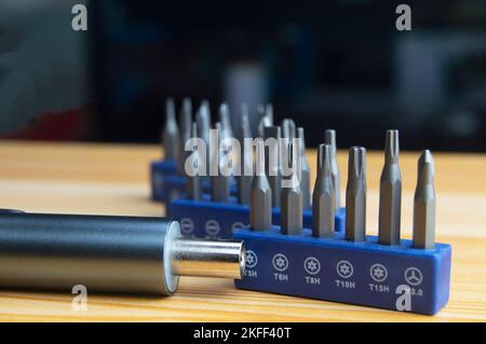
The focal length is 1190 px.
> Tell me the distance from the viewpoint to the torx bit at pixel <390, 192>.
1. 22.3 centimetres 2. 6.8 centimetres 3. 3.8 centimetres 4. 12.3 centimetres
1
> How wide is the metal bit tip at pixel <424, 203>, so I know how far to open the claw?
0.4 centimetres
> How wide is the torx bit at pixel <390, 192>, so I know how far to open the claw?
0.4 centimetres
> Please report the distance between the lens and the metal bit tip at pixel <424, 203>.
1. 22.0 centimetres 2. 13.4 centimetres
1
